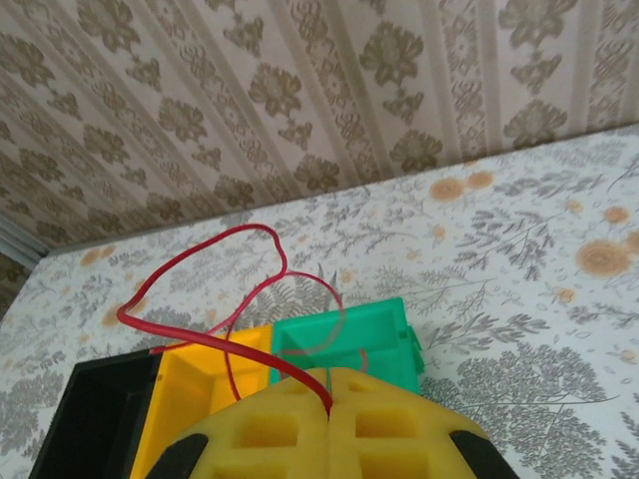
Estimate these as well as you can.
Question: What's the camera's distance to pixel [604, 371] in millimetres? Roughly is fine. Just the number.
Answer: 308

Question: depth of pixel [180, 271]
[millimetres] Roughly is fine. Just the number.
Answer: 576

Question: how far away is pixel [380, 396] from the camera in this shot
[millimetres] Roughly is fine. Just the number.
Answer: 75

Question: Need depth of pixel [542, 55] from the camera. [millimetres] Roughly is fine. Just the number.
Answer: 401

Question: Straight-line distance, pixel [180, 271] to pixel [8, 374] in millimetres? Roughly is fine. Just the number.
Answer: 303

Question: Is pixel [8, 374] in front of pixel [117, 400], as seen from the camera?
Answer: no

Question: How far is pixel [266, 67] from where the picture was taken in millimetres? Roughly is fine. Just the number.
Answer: 445

